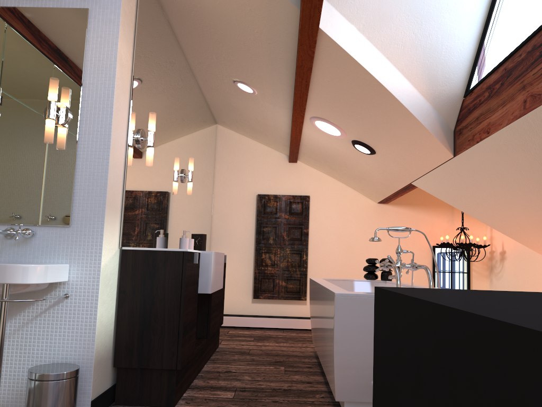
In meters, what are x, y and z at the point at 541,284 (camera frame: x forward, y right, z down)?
(4.52, 2.60, 0.60)

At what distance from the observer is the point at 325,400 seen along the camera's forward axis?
2.77 m

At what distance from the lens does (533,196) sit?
2.69m

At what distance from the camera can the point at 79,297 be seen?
232cm

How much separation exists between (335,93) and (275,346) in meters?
2.40

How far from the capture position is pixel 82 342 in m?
2.31

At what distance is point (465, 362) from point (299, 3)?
2.52 metres

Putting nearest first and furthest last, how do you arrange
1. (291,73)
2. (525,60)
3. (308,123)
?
(525,60)
(291,73)
(308,123)

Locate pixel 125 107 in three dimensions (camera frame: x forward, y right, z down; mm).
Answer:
(2601, -809, -637)

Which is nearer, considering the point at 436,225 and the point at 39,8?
the point at 39,8

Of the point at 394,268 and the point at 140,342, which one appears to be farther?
the point at 140,342

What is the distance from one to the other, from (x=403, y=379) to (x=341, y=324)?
6.13 feet

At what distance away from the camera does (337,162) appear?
5061mm

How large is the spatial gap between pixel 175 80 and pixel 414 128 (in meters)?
1.87

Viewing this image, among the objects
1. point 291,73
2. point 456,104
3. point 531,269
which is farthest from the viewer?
point 531,269

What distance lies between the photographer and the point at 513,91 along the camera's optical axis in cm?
244

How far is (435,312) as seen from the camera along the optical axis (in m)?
0.40

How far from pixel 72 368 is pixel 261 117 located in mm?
3274

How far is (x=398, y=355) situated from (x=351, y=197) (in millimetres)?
5388

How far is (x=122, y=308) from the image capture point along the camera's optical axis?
2559 millimetres

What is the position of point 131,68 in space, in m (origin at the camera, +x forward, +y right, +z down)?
(2.69, -0.80, -0.88)

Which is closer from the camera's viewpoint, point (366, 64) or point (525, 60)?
point (525, 60)

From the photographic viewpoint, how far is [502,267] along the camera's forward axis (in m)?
5.33
